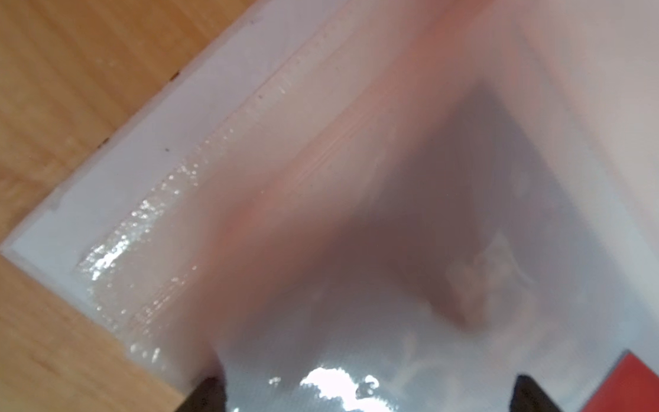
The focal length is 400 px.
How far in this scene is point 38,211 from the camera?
0.11 meters

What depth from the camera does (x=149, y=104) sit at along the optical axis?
0.11 meters

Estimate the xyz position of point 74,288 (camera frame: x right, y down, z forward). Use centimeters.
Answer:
(-6.9, 2.0, 11.7)

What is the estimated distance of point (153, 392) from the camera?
126 mm

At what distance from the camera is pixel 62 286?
116 millimetres

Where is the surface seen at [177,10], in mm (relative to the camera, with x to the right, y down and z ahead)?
(-40, -49, 105)

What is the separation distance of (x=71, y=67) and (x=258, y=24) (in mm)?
49

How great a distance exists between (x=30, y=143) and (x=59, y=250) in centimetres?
2.7

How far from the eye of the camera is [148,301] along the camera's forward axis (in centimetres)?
11.9

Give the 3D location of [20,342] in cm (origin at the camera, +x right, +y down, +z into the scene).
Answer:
(-8.4, 3.4, 11.9)

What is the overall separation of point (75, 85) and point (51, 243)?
40 millimetres

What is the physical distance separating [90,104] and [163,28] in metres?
0.03

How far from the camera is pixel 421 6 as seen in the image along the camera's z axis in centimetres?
10.9

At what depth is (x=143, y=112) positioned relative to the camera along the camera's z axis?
10.9 centimetres

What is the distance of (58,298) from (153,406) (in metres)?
0.04

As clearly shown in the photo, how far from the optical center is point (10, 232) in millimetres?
112

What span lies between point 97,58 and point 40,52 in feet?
0.04

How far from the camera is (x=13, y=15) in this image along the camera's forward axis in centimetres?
10.2
